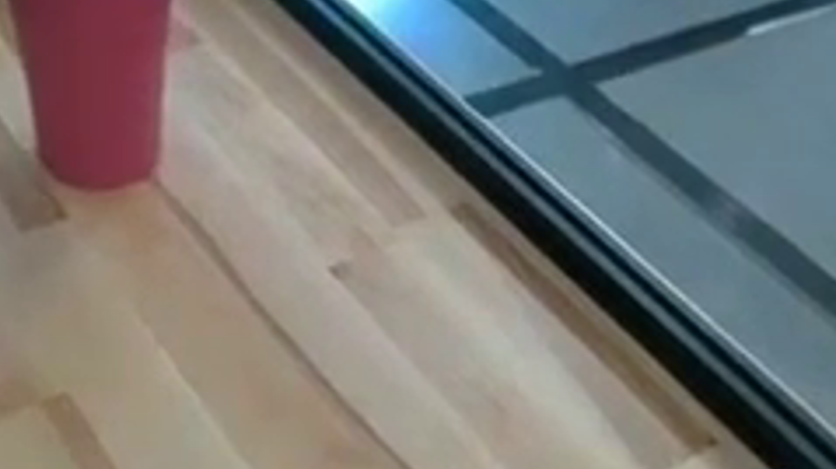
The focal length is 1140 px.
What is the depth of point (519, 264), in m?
0.534
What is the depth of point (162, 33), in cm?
49.4
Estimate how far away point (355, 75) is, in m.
0.624
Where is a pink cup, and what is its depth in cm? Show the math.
Pixel: (96, 43)
Edges: (21, 60), (164, 57)
Size in pixels = sqrt((164 - 21)^2 + (60 - 57)^2) = 143 px
Real size: about 6.2 cm
Depth = focal length * real size / size in pixels = 1140 * 6.2 / 143 = 49.4 cm
